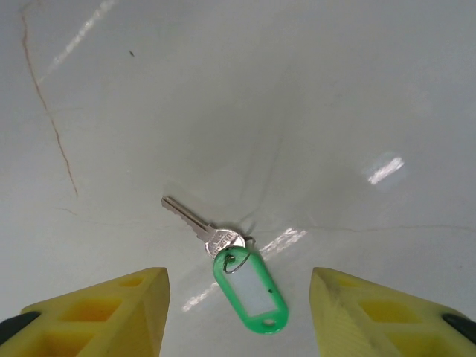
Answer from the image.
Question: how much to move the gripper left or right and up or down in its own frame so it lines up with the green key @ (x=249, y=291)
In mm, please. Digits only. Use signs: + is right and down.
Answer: (4, 33)

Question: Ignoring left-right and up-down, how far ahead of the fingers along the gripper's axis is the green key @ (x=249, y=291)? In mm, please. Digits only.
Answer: 27

